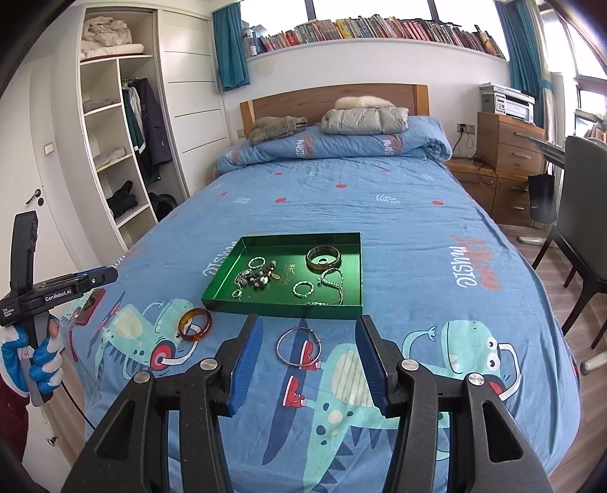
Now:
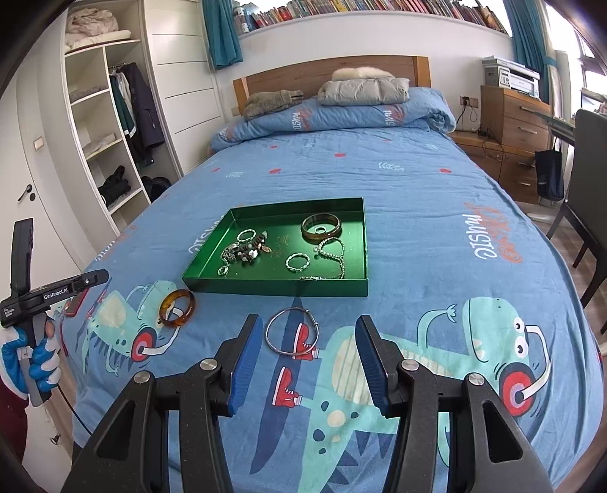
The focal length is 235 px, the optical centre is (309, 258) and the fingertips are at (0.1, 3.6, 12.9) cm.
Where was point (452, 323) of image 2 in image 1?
[432, 341]
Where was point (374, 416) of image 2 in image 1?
[366, 414]
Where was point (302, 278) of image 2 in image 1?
[308, 304]
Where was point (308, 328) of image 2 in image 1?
[313, 344]
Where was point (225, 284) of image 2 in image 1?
[239, 306]
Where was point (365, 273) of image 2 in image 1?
[360, 300]
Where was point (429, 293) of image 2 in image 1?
[414, 317]
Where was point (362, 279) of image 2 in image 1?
[358, 305]
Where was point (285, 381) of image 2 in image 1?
[293, 386]
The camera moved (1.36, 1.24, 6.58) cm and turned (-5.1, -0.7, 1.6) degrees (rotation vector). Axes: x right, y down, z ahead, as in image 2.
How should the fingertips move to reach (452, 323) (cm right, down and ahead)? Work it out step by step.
In image 1: (432, 341)
Lens distortion: too large to triangulate
Estimated depth ≈ 25.0 cm
Right of the camera ≈ 18.3 cm
Down from the camera ≈ 8.2 cm
Offset = (right, down, depth) - fingertips = (18.3, 8.2, 25.0) - (0.1, 3.6, 12.9) = (18.2, 4.6, 12.1) cm
Between the fingers? no
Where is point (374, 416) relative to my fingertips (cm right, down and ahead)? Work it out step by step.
In image 1: (366, 414)
Lens distortion: too large to triangulate
Estimated depth ≈ 19.6 cm
Right of the camera ≈ 6.8 cm
Down from the camera ≈ 16.3 cm
Offset = (right, down, depth) - fingertips = (6.8, 16.3, 19.6) - (0.1, 3.6, 12.9) = (6.7, 12.7, 6.7) cm
Between the fingers? no
